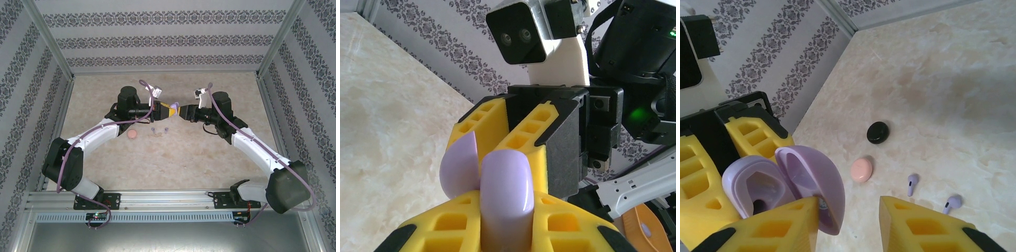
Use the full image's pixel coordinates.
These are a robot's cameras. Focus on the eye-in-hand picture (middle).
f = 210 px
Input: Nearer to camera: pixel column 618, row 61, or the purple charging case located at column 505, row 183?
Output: The purple charging case located at column 505, row 183.
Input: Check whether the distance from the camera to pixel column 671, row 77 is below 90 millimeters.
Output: No.
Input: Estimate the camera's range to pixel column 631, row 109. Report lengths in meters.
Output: About 0.211 meters.
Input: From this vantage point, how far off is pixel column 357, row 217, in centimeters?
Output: About 27.3 centimeters.
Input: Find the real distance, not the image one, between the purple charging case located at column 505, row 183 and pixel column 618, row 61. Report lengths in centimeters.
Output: About 16.0 centimeters.
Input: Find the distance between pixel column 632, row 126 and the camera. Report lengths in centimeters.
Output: About 21.5 centimeters.
